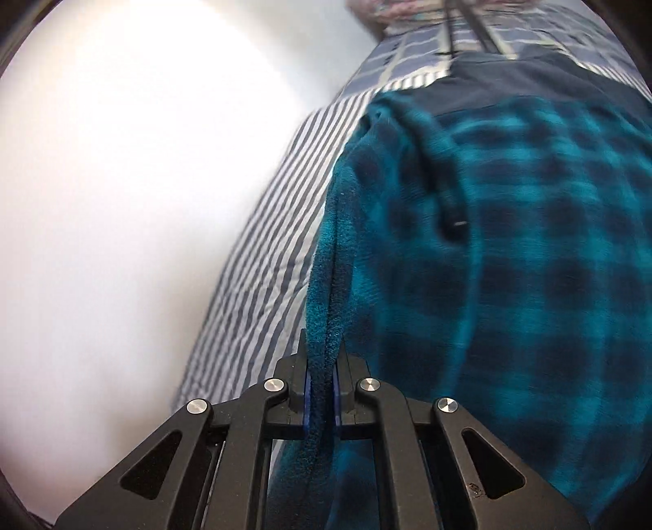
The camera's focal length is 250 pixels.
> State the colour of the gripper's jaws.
The gripper's jaws are black.
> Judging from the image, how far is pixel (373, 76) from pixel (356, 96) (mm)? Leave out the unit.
144
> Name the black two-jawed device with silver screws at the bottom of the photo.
A robot gripper
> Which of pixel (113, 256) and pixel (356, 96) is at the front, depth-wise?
pixel (113, 256)
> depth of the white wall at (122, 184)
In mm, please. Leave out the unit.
344
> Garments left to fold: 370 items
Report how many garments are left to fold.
There are 370 items left to fold.
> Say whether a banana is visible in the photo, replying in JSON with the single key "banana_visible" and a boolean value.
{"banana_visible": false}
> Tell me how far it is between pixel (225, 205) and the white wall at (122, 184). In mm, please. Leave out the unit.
228
